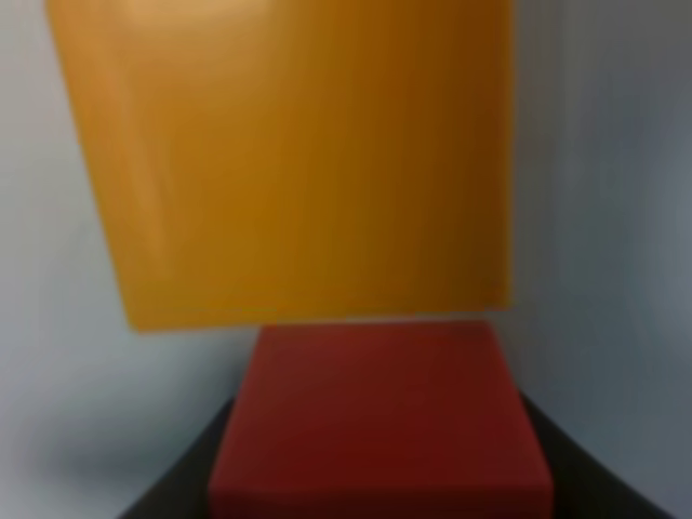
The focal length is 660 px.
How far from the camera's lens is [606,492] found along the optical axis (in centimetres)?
10.4

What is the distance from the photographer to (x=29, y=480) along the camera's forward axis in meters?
0.141

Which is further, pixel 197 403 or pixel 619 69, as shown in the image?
pixel 197 403

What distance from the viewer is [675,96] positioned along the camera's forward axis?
110mm

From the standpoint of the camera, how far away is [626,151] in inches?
4.49

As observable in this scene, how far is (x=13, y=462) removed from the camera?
13.9 cm

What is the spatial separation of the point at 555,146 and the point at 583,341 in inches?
1.57

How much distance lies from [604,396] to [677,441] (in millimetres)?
19

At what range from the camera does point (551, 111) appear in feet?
0.364

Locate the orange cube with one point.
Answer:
[293,162]

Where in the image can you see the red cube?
(378,423)

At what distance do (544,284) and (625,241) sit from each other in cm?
1.6

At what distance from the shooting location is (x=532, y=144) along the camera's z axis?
11.3 centimetres

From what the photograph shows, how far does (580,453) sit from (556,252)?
35mm

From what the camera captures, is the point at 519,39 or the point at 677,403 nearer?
the point at 519,39

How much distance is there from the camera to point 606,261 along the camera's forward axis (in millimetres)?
122

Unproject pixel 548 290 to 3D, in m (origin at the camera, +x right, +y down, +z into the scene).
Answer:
(0.038, 0.006, 0.124)

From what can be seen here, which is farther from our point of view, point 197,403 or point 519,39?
point 197,403

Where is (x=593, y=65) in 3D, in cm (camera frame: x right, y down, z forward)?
(4.0, -3.2, 10.8)
